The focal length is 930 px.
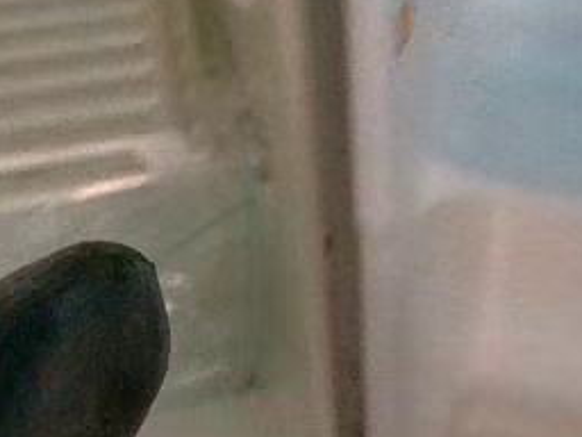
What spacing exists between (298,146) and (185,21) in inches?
8.40

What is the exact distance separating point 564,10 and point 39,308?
25.6 centimetres

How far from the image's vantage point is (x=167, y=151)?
521 millimetres

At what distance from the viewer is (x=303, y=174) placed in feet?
1.441

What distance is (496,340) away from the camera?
0.429 m

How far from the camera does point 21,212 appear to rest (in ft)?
1.758

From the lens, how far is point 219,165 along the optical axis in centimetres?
53.4

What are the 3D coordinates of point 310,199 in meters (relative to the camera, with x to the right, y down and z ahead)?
(0.010, -0.009, 0.440)

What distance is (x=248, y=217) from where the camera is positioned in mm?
574

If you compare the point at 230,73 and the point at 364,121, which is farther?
the point at 230,73

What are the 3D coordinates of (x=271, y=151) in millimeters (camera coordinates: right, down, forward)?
(-10, -36, 504)

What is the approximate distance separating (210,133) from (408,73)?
281 mm

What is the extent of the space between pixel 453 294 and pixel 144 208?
0.779 feet

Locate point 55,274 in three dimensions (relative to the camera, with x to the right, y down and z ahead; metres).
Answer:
(-0.021, 0.005, 0.087)

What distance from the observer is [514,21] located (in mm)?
303

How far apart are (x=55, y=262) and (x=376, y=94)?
17.5 cm

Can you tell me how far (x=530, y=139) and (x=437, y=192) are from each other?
34 millimetres

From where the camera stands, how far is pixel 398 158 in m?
0.274

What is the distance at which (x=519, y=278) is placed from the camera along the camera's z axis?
39.6 cm
